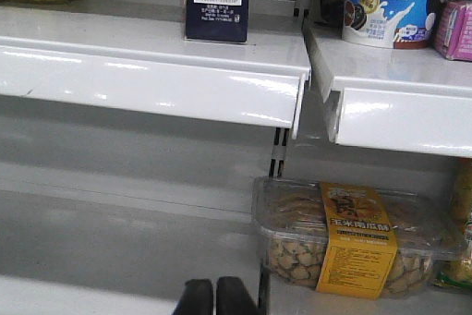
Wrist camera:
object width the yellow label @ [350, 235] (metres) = 0.07
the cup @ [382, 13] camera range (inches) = 13
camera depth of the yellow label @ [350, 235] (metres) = 0.50
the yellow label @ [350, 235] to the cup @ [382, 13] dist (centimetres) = 24
